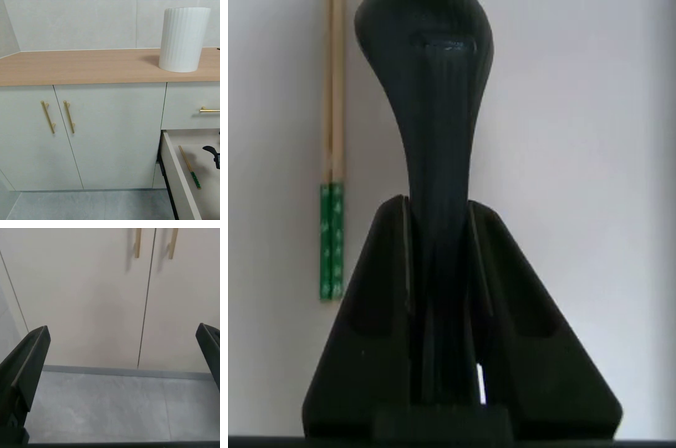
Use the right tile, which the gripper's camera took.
> Tell me the distance between the camera and the surface at (368,172).
About 258 millimetres.
> How far is the surface at (306,69) located from the surface at (368,172)?
About 78 millimetres.
> For the log: distance between the surface at (581,238) and the chopsticks @ (333,149)?
About 170 millimetres.
> Please tell me the depth of the chopsticks @ (333,149) as seen from the camera.
About 251 millimetres.
